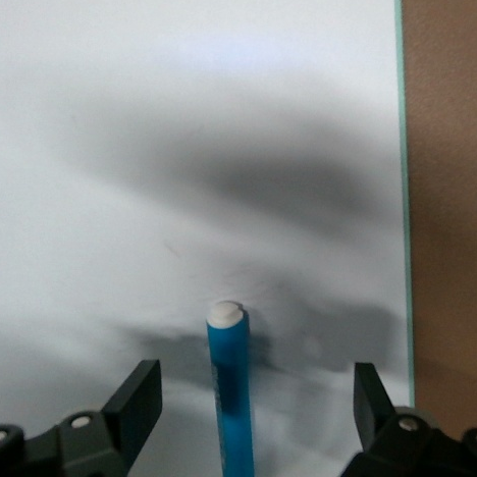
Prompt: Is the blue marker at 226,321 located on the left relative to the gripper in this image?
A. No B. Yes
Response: B.

